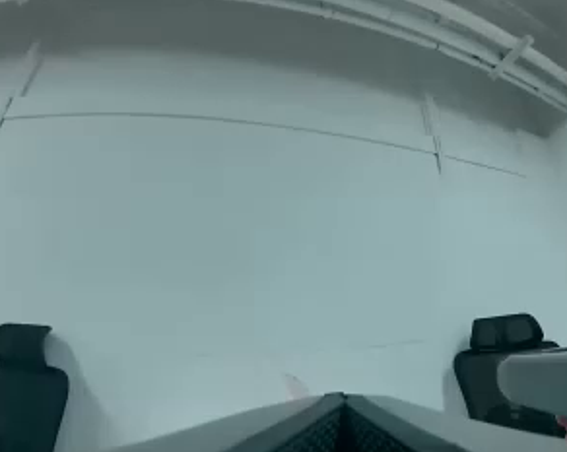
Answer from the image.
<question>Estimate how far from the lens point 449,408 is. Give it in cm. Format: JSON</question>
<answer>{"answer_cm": 106}</answer>
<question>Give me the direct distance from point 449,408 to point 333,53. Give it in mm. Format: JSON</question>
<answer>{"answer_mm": 2221}</answer>
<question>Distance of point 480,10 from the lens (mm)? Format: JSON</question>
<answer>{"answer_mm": 1928}</answer>
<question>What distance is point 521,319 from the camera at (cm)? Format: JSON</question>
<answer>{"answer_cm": 101}</answer>
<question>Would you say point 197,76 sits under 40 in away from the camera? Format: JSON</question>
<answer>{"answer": false}</answer>
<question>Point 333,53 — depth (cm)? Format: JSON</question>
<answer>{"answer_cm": 183}</answer>
